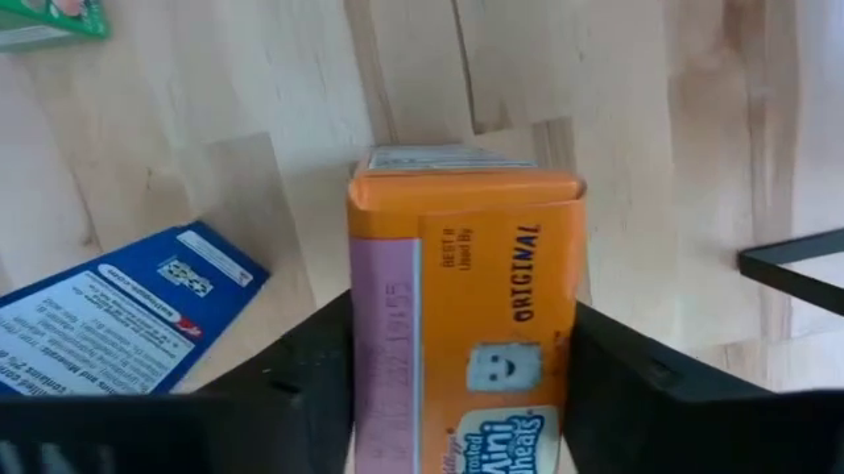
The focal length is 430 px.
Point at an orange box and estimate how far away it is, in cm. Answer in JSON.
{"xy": [460, 310], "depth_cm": 7.5}
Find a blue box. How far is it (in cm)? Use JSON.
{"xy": [119, 323], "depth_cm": 11.3}
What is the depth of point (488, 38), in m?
0.18
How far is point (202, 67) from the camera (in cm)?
17.9
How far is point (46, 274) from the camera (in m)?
0.20
